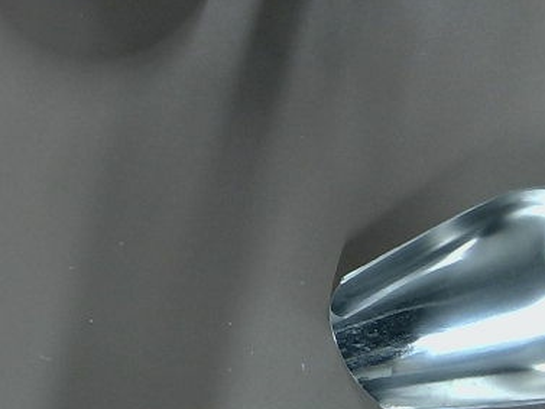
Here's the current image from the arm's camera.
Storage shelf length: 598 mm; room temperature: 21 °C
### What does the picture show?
A shiny, curved metal object, like a scoop, comes in from the right over a plain grey surface, with a dark rounded shape at the top left.

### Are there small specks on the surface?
Yes, a few small pale specks are scattered on it.

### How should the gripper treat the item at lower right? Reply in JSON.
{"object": "shiny curved metal piece", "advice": "Grip it firmly but gently, since the smooth surface may slip, and avoid scraping its thin edge."}

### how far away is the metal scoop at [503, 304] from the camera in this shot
34.0 cm

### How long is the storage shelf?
598 mm

